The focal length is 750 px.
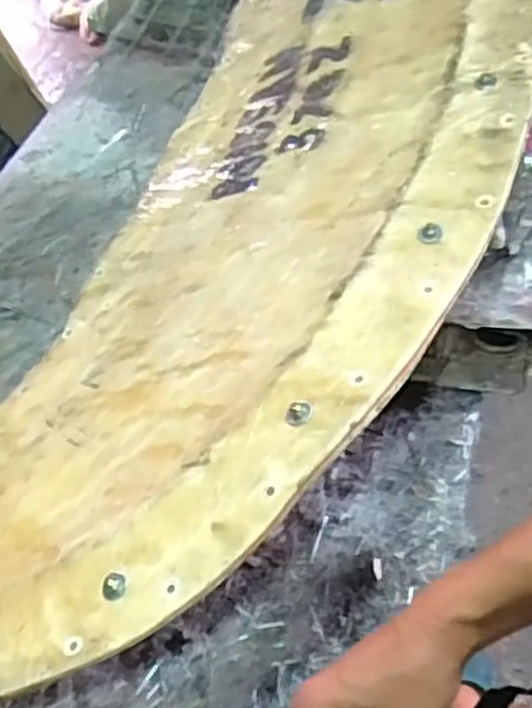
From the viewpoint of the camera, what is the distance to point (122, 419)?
0.567m

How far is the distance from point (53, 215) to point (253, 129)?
0.991ft

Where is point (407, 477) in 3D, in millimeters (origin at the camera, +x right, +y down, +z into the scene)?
(132, 117, 716)

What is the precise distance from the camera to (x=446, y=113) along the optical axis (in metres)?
0.637

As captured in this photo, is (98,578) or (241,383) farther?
(241,383)

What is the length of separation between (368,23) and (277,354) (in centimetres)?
44.5

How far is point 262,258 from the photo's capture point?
62.2 cm

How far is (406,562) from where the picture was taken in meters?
0.652

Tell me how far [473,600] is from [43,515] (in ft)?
1.022

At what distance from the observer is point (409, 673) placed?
38.7 centimetres

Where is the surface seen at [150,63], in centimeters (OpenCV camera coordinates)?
(-17.5, -43.6, 114.8)

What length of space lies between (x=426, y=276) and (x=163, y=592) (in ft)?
0.918

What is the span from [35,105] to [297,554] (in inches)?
75.86

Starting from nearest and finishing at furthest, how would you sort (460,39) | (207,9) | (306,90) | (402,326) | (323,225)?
(402,326) → (323,225) → (460,39) → (306,90) → (207,9)

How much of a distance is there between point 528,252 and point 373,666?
0.494 m

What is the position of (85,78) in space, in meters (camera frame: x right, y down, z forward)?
(-0.265, -0.401, 1.105)

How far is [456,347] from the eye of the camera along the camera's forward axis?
2.445ft

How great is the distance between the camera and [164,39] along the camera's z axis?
119.1 centimetres

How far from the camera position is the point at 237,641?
61.3cm

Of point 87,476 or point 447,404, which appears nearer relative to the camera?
point 87,476

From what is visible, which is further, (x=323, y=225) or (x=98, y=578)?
(x=323, y=225)

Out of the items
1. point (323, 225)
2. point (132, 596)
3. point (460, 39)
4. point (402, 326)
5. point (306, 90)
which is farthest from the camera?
point (306, 90)

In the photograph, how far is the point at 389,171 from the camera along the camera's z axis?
62.4cm
